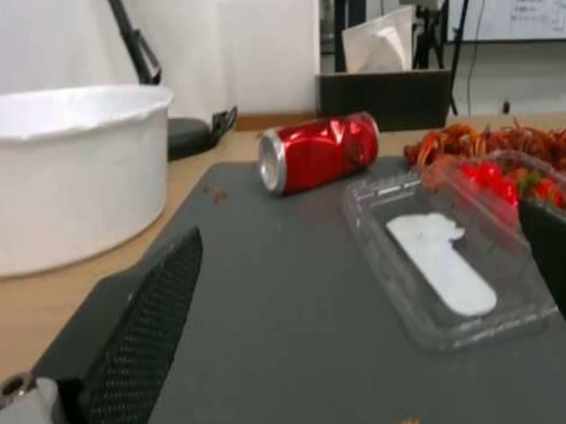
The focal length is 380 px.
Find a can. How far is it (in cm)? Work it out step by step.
Location: (309, 155)
Opposite edges: (259, 165), (378, 142)
Apparent span = sqrt((378 - 259)**2 + (165 - 142)**2) = 121 px
Physical span ~ 14.9 cm
Distance from the camera = focal length * physical span / apparent span = 380 * 14.9 / 121 = 46.8 cm
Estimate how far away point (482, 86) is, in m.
2.725
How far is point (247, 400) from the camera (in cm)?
19.6
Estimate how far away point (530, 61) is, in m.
2.700
